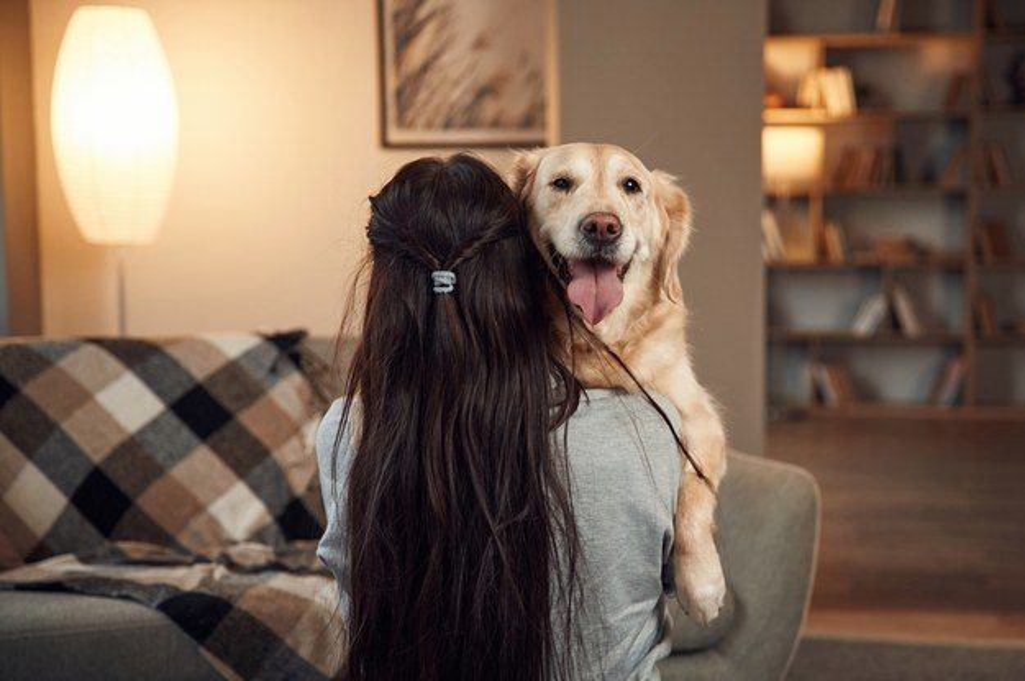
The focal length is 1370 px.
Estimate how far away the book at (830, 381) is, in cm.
779.3
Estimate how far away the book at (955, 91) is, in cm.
758.2
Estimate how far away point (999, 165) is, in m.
7.516
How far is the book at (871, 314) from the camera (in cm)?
776.6
